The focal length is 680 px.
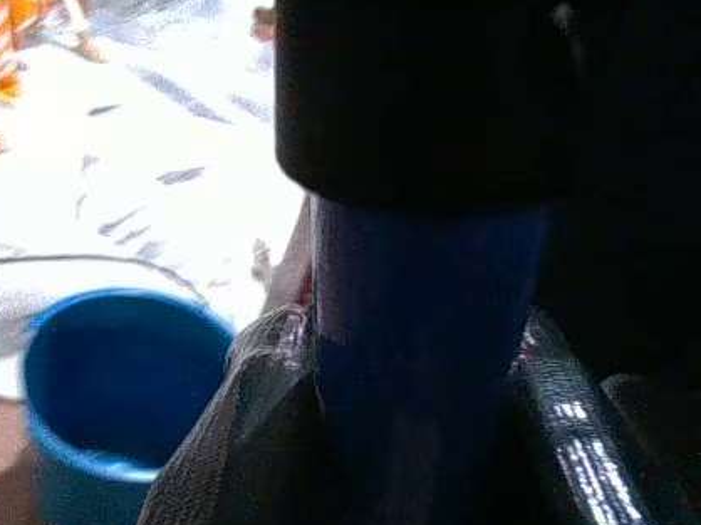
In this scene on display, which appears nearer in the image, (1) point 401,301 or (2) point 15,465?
(1) point 401,301

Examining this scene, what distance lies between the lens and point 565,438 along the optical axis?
0.207 ft

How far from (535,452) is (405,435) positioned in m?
0.012

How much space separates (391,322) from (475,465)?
22mm

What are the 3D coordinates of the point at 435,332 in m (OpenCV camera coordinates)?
(0.007, 0.006, 0.059)

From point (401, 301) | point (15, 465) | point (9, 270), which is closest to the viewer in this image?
point (401, 301)

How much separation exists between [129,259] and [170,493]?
1.239m

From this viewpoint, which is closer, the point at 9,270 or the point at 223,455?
the point at 223,455

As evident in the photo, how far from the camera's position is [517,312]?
62mm

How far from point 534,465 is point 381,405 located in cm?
1.5

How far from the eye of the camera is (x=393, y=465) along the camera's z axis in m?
0.068

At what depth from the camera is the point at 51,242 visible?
47.07 inches

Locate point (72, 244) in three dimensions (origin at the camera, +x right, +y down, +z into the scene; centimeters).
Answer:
(-50.1, -3.3, 121.3)

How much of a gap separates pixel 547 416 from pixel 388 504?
20 mm

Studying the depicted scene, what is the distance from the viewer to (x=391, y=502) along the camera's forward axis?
7.2 cm

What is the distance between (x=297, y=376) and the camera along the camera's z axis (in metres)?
0.070

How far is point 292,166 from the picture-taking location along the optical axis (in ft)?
0.199

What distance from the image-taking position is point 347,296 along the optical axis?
0.197ft

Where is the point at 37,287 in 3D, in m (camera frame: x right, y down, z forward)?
(-0.517, 0.042, 1.104)

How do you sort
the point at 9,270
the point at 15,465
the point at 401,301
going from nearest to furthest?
the point at 401,301, the point at 15,465, the point at 9,270

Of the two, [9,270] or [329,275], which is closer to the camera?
[329,275]

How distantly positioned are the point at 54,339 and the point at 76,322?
1.30 inches

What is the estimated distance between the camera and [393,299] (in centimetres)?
5.8
